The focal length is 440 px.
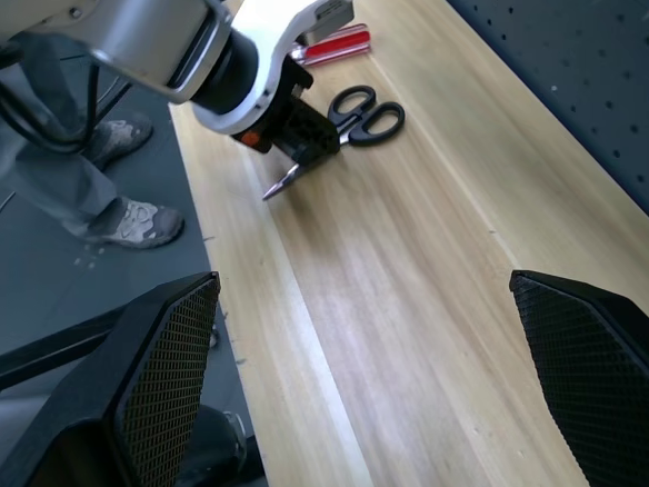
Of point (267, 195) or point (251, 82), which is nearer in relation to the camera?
point (251, 82)

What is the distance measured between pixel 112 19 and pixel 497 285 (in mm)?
250

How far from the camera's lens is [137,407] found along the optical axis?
6.2 centimetres

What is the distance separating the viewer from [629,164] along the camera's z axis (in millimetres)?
292

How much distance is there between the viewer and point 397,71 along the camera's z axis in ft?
1.284

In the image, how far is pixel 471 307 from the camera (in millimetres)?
269

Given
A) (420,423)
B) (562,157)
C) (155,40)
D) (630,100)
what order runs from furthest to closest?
1. (562,157)
2. (630,100)
3. (420,423)
4. (155,40)

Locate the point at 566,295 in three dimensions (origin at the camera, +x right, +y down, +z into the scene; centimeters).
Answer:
(4.5, 1.0, 8.2)

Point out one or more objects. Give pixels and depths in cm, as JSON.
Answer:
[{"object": "red-handled screwdriver", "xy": [333, 48], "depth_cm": 40.1}]

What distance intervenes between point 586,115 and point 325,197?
0.651 ft

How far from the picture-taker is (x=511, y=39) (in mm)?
366

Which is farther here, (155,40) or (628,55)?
(628,55)

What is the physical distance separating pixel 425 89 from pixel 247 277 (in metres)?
0.221

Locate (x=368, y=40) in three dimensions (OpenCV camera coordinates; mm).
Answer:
(40, -188, 402)

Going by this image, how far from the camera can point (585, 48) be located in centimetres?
29.5

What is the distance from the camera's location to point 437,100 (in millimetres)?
367

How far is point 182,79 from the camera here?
219mm

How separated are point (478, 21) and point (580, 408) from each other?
412 mm
